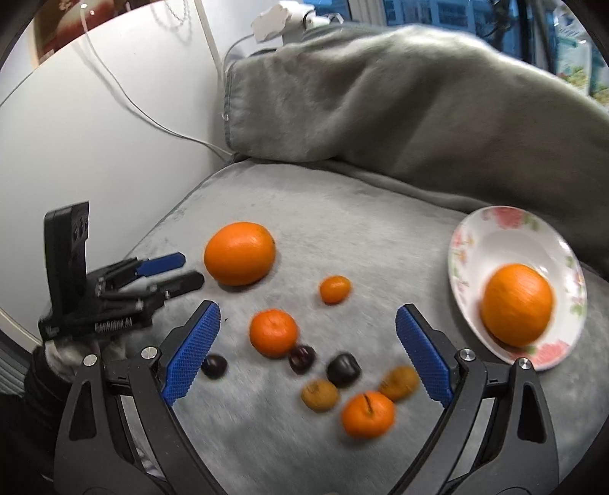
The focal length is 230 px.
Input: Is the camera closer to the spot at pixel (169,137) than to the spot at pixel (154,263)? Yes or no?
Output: no
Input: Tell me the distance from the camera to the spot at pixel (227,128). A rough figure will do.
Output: 36 cm
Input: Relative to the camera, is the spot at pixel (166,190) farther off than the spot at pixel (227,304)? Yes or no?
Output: yes
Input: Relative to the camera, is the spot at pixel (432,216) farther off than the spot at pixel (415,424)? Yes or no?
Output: yes
